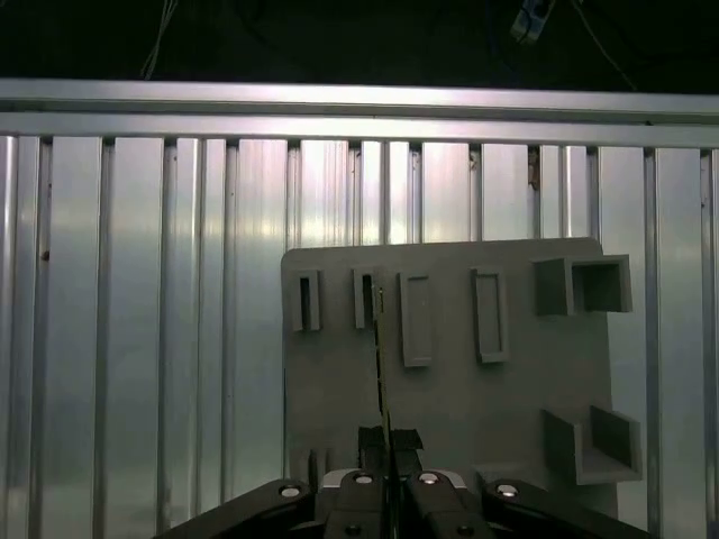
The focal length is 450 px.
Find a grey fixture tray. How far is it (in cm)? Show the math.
Pixel: (498, 348)
Endpoints: (286, 385), (609, 375)
Span in pixels = √((609 − 286)² + (385 − 375)²) = 323 px
Real span ≈ 20.7 cm
Depth = focal length × real span ÷ span in pixels = 450 × 20.7 ÷ 323 = 28.8 cm
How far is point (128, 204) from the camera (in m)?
0.285
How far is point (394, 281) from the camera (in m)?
0.280
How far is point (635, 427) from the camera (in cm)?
24.7
